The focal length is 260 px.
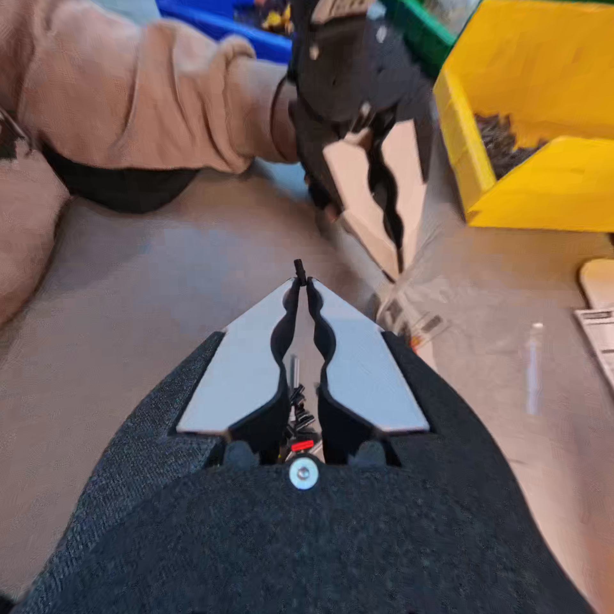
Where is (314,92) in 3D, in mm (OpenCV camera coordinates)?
(5, -130, 156)

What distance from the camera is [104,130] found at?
238 millimetres

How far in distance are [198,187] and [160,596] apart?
31.6 centimetres

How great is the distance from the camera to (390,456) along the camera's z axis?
2.35 inches

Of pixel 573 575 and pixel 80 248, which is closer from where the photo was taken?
pixel 573 575

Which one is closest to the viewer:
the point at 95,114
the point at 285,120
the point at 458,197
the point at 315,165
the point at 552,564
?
the point at 552,564

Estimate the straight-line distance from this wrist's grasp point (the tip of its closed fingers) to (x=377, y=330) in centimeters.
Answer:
6.6

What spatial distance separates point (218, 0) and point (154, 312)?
0.50 metres

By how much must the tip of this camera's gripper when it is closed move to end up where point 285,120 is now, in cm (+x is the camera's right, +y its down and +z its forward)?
(-1.7, -13.6, 5.5)

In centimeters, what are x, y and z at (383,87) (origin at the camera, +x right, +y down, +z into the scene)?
(4.8, -13.7, 16.1)

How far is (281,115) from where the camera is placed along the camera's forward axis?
209mm

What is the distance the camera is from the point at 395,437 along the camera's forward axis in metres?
0.06

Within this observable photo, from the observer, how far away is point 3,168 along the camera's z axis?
213 millimetres

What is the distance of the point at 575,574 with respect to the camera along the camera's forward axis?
16.7 cm

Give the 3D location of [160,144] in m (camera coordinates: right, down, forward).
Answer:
(-0.140, -0.155, 0.246)

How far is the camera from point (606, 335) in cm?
22.9

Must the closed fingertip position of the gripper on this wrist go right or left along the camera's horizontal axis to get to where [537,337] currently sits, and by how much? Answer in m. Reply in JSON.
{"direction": "right", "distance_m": 0.207}

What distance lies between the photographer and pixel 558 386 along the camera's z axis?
215mm

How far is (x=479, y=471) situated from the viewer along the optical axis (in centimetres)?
5.6

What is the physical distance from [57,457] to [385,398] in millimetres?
237

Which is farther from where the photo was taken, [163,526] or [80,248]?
[80,248]

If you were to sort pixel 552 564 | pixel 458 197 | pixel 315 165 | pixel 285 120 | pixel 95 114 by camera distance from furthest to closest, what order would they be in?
pixel 458 197
pixel 95 114
pixel 285 120
pixel 315 165
pixel 552 564

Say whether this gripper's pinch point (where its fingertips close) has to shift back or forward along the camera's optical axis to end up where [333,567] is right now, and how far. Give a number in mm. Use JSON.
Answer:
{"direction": "back", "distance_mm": 112}

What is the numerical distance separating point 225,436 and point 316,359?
0.513 feet

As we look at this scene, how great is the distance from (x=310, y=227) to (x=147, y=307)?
17.2 centimetres

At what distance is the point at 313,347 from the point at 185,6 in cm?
50.2

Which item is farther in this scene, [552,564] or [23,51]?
[23,51]
